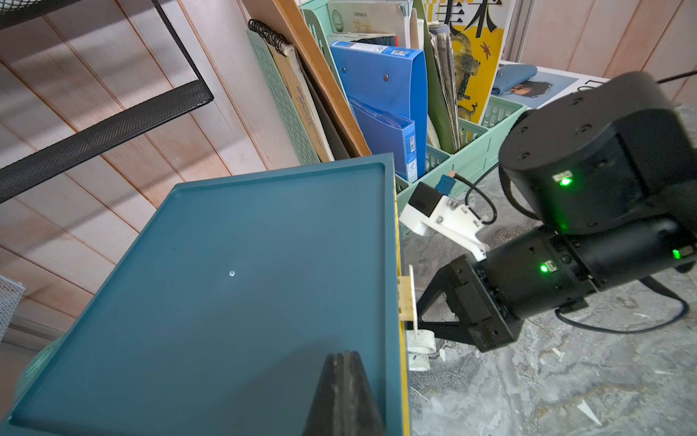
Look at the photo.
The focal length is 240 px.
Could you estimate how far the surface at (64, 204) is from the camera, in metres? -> 0.37 m.
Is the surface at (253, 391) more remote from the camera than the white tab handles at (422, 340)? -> No
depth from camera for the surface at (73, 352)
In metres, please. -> Roughly 0.14 m.
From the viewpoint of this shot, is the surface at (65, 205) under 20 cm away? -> No
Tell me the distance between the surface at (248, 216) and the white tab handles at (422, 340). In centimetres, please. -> I'd say 16 cm.
